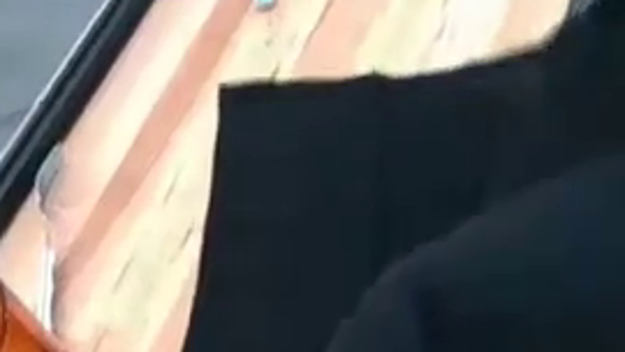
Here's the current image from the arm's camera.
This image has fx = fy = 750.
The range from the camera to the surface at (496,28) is 21 in.
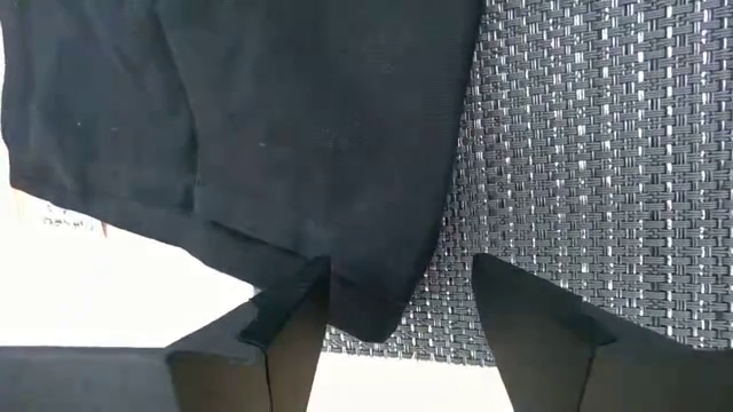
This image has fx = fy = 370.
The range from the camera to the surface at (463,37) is 4 in.
